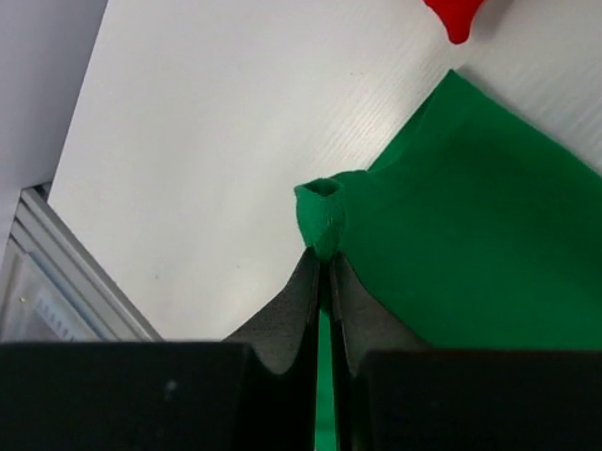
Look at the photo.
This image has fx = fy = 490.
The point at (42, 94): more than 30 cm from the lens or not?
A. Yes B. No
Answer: A.
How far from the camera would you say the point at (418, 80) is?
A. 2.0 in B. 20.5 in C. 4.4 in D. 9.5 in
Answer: D.
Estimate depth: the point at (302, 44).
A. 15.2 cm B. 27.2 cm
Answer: B.
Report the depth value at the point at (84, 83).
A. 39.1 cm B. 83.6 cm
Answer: A.
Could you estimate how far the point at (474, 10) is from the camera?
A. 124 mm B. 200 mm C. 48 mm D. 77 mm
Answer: B.
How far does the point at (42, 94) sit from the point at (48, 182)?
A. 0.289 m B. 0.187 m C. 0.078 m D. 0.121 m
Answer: D.
